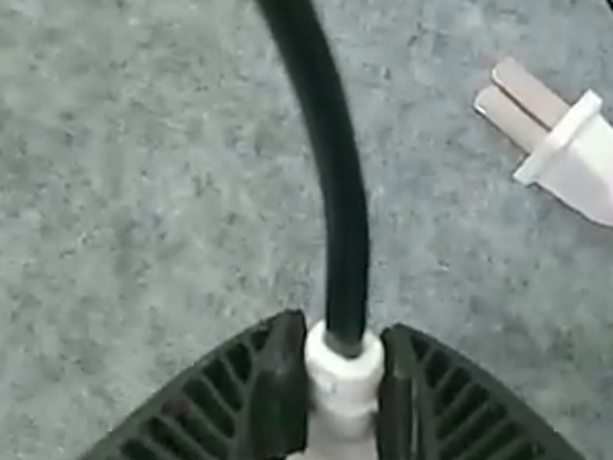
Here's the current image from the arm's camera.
* **estimated depth of the loose two-prong plug at (585, 164):** 16.5 cm
* **depth of point (438, 117):** 18.1 cm
* **point (86, 185) / the loose two-prong plug at (585, 164) distance:** 9.3 cm
* **point (285, 142) to point (489, 444) straight line:** 9.1 cm
